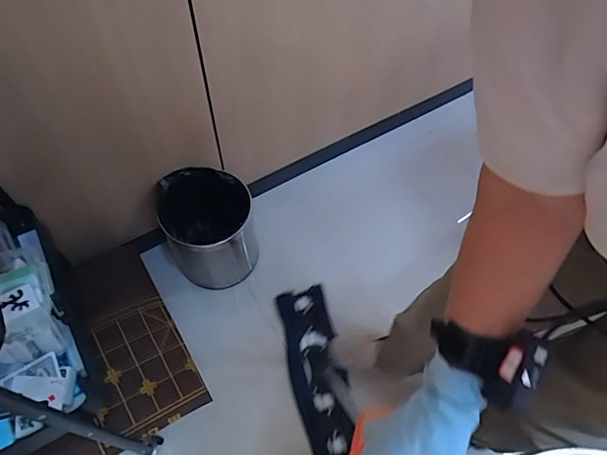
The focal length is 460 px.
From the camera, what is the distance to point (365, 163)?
1492 millimetres

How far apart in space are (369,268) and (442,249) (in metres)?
0.27

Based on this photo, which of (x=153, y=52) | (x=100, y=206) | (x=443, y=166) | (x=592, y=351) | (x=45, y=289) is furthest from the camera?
(x=443, y=166)

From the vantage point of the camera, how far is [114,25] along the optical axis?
651 millimetres

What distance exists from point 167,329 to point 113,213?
0.33 m

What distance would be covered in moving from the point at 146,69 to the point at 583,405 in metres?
0.87

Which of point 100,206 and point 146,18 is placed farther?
point 100,206

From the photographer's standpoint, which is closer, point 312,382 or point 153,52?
point 153,52

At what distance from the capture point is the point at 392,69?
1.34 m

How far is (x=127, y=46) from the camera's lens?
728 millimetres

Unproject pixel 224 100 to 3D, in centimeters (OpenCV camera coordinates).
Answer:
(-18.2, -29.4, 104.9)

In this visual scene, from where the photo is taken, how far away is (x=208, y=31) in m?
0.81

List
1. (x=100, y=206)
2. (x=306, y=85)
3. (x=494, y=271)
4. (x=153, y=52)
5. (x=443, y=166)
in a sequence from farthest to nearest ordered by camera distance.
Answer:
1. (x=443, y=166)
2. (x=306, y=85)
3. (x=100, y=206)
4. (x=153, y=52)
5. (x=494, y=271)

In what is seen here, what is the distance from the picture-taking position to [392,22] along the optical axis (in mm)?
1238

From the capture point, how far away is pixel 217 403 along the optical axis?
114.8cm

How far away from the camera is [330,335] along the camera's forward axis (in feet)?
3.92

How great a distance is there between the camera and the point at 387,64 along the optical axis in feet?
4.30

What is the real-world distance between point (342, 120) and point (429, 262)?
55.1 cm

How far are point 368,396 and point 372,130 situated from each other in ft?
2.77

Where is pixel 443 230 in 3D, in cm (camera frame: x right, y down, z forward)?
(47.1, 1.2, 152.9)

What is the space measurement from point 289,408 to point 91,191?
716 millimetres

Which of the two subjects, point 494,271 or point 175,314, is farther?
point 175,314

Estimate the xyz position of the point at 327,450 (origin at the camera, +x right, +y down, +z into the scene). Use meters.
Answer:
(0.056, 0.508, 1.038)
